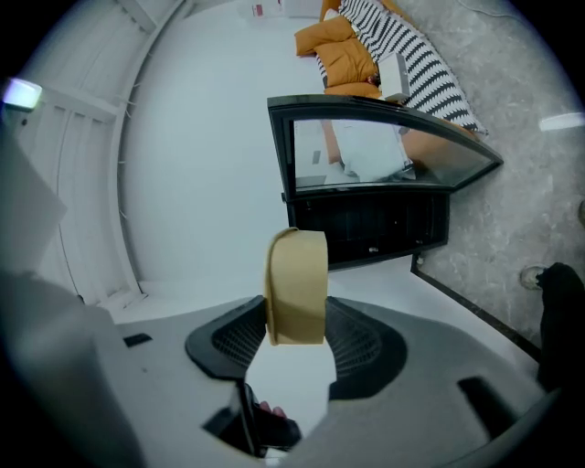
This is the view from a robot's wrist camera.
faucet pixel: not in view
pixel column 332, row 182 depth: 499 mm
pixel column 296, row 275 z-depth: 100 mm
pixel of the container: column 298, row 288
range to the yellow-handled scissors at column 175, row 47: not in the image
